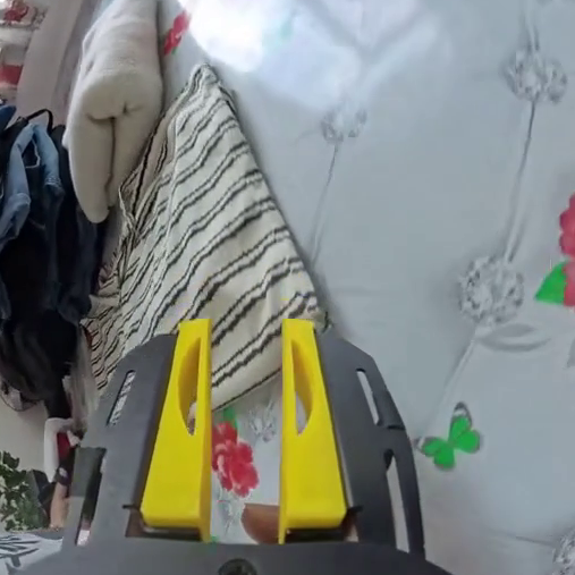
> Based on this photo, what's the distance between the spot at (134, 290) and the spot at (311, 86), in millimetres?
367
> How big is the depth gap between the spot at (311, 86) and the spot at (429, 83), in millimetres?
63
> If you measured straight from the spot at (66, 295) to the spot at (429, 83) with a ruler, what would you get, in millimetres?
820
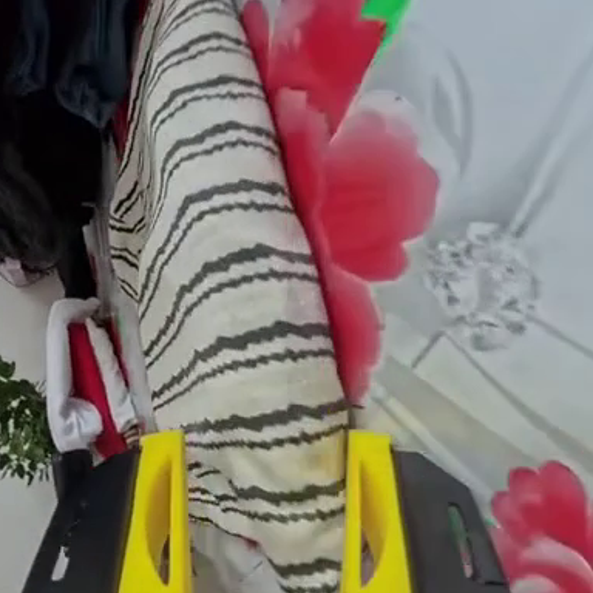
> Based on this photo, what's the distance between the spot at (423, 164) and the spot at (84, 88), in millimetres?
554
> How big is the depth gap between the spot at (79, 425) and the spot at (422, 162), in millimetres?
728
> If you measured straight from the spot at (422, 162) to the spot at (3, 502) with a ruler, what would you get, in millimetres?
1930
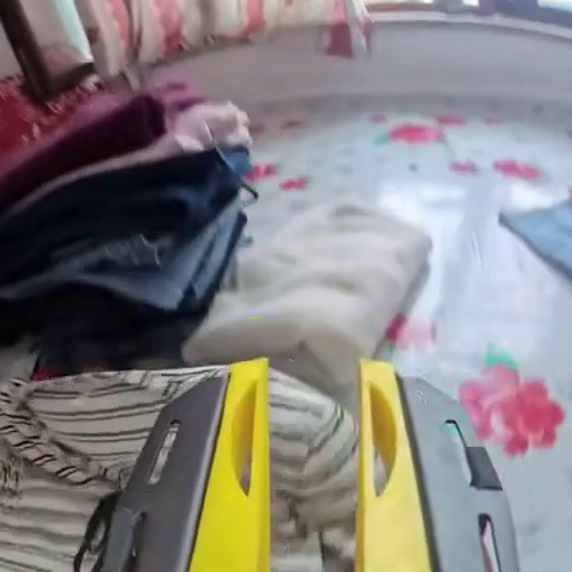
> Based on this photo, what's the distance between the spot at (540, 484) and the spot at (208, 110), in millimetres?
680
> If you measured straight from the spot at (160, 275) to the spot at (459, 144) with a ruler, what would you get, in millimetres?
1152
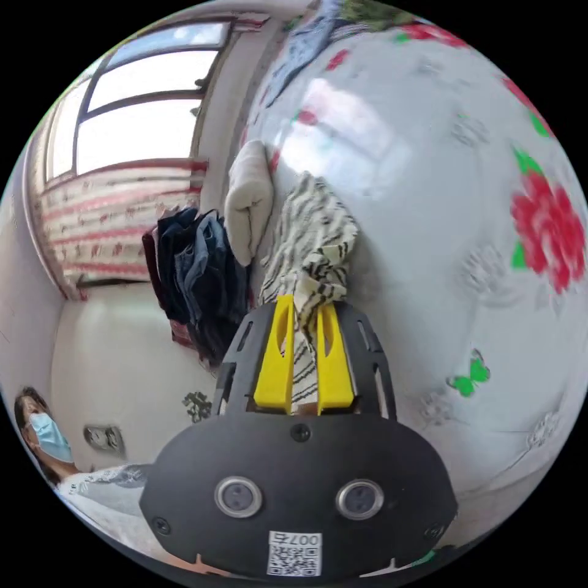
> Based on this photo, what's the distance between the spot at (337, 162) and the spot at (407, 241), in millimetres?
178
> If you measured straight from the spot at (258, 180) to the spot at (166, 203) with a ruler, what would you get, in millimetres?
1864
